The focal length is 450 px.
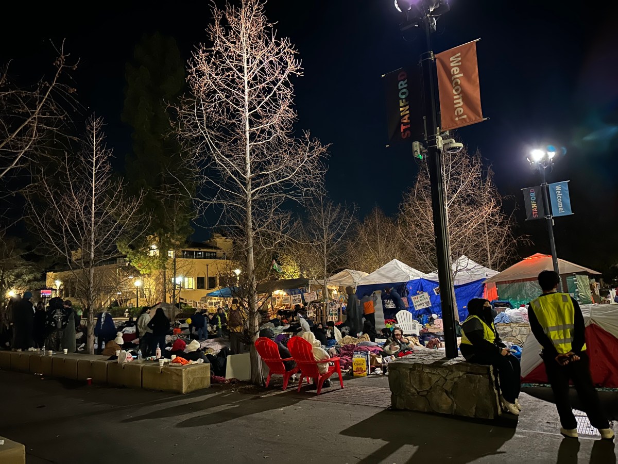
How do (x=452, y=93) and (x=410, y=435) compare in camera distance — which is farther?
(x=452, y=93)

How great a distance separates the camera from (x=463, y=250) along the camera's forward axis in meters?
20.3

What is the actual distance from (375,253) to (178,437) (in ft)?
101

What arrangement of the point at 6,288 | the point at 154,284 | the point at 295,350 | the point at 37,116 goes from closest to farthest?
1. the point at 37,116
2. the point at 295,350
3. the point at 6,288
4. the point at 154,284

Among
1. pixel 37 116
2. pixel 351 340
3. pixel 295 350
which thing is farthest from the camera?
pixel 351 340

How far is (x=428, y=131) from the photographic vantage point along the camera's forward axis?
22.0ft

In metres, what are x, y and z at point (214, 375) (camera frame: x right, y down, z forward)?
(-1.91, 2.91, 9.10)

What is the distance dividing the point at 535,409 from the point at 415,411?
5.10 feet

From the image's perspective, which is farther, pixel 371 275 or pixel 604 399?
pixel 371 275

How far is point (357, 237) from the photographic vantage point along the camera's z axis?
37.1 metres

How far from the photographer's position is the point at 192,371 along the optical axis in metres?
7.95

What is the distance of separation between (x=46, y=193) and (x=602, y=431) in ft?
51.8

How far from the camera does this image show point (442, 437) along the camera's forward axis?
4.89 m

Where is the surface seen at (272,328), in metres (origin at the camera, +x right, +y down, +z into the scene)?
(-1.22, 3.24, 15.09)

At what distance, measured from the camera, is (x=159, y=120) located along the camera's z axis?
30.1 meters

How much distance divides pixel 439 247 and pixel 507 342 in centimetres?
653

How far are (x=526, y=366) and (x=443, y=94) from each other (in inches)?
186

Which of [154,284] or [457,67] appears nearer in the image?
[457,67]

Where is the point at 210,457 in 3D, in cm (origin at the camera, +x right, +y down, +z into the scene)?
(-101, 230, 460)

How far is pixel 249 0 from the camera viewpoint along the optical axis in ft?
31.5

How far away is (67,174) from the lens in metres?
13.6

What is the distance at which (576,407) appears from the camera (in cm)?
594

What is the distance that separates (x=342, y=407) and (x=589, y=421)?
10.1ft
